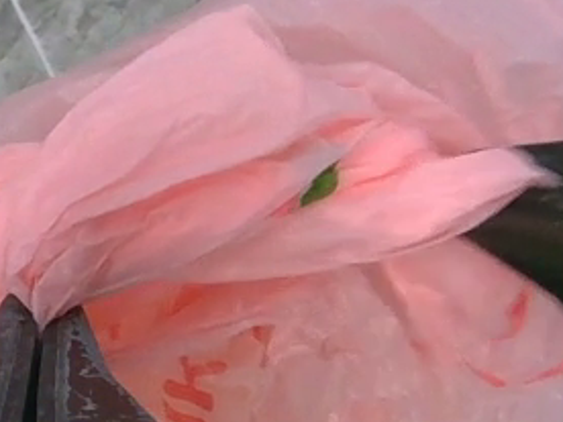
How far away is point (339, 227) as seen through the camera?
6.41 inches

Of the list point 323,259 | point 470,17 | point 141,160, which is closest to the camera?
point 141,160

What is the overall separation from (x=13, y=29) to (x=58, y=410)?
0.912ft

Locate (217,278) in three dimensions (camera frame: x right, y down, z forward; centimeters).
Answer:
(-1.2, 1.2, 15.4)

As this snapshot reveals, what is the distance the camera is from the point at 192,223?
5.69 inches

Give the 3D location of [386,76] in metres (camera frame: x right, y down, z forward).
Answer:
(0.021, -0.029, 0.200)

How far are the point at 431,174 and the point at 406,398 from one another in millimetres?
45

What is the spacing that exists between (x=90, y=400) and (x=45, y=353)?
0.018 metres

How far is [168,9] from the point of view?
1.179 ft

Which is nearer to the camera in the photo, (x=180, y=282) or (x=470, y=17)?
(x=180, y=282)

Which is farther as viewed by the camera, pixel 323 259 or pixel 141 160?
pixel 323 259

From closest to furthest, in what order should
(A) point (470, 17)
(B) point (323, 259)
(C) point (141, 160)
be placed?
1. (C) point (141, 160)
2. (B) point (323, 259)
3. (A) point (470, 17)

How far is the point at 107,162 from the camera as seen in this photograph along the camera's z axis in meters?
0.138

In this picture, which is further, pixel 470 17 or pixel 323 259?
pixel 470 17

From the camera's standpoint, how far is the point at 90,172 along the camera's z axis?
0.448 feet

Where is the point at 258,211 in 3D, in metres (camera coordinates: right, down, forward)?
(-0.004, 0.000, 0.150)

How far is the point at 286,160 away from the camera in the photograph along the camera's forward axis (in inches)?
6.05

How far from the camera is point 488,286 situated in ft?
0.601

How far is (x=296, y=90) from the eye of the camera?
0.503 feet

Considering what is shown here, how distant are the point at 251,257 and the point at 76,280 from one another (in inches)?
1.35

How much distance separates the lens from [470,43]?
0.213 metres
